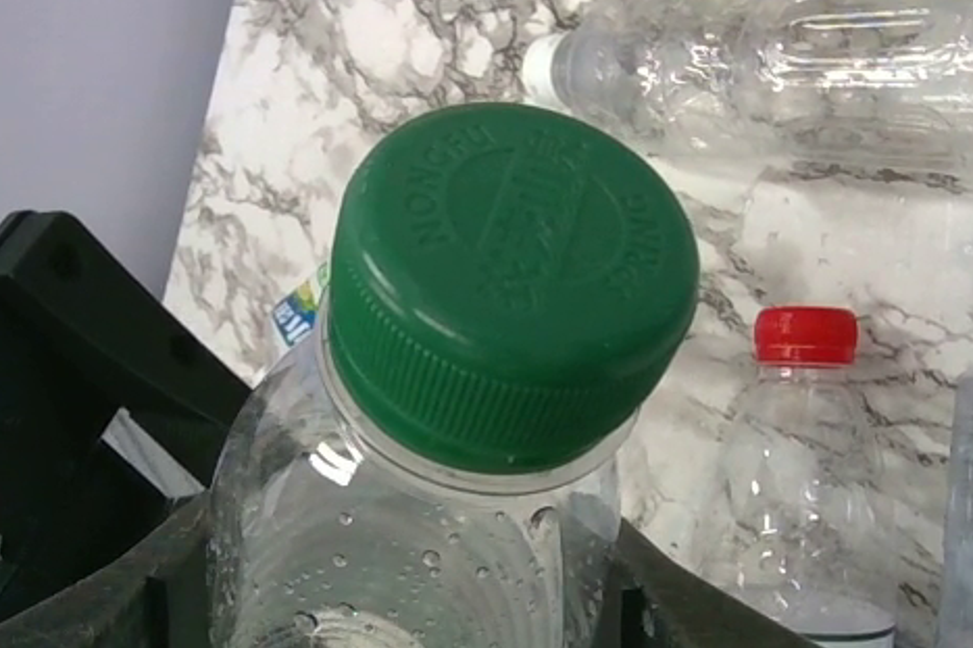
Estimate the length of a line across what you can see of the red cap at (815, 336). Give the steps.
Real span ≈ 3.1 cm
Edges: (755, 336), (857, 336)
Span in pixels = 857 - 755 = 102 px
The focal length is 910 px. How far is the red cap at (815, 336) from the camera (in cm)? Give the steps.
Depth = focal length * real span / span in pixels = 910 * 3.1 / 102 = 27.7 cm
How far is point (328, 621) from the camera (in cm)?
11.2
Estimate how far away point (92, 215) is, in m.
0.736
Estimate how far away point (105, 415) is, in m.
0.211
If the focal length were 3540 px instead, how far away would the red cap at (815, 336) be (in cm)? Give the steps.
Depth = focal length * real span / span in pixels = 3540 * 3.1 / 102 = 107.6 cm
